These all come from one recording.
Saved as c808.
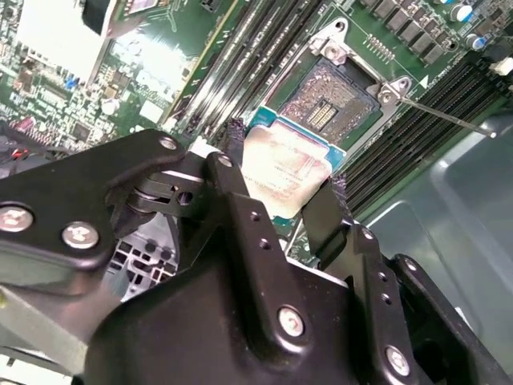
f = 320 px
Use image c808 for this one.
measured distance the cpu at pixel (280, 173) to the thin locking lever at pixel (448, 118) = 95 millimeters
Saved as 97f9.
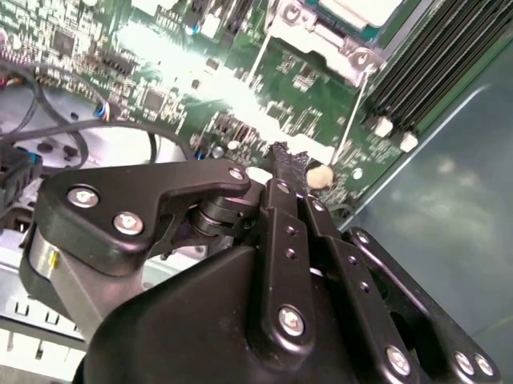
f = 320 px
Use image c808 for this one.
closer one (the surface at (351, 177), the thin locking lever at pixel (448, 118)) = the thin locking lever at pixel (448, 118)
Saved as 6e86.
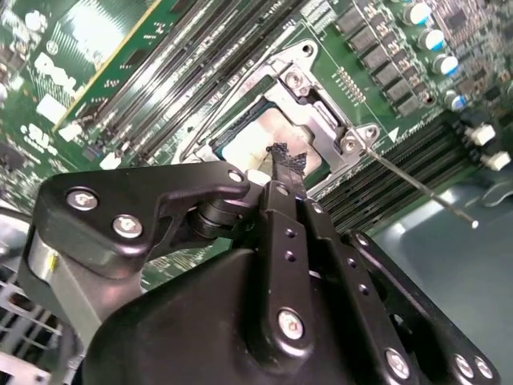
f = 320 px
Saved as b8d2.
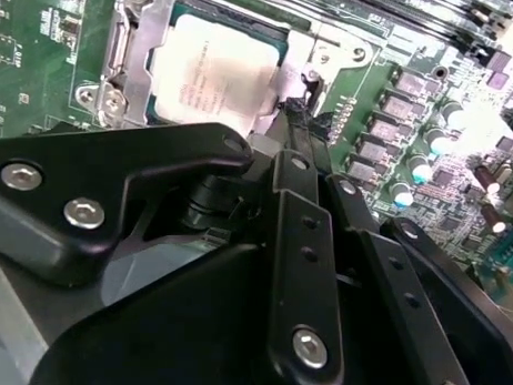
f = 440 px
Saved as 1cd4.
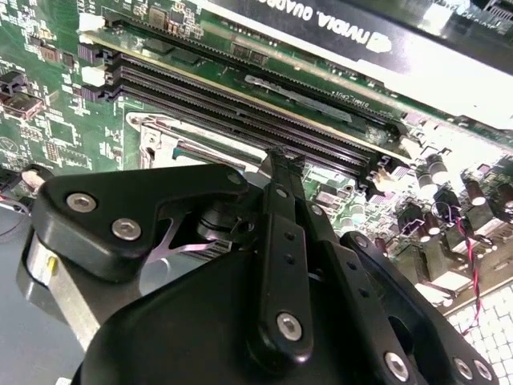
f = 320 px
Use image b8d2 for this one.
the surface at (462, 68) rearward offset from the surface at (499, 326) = 66 millimeters
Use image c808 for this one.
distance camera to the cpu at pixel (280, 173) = 146 millimeters
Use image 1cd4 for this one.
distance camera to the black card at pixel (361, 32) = 64 millimeters
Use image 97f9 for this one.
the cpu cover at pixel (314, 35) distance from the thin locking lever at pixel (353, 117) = 56 millimeters
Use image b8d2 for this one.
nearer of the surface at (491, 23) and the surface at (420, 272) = the surface at (420, 272)
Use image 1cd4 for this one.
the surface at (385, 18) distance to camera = 62 millimeters
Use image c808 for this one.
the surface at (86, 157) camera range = 80 millimeters
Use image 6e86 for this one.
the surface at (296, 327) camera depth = 62 millimeters
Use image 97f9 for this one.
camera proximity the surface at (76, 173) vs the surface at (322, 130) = the surface at (76, 173)
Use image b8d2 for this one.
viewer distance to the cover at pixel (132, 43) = 158 millimeters
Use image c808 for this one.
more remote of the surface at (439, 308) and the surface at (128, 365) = the surface at (439, 308)
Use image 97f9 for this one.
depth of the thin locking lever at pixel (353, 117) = 201 millimeters
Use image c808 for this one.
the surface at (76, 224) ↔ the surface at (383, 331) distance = 70 millimeters
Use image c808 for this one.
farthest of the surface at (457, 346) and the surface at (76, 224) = the surface at (457, 346)
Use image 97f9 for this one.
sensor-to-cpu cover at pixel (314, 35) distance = 172 millimeters
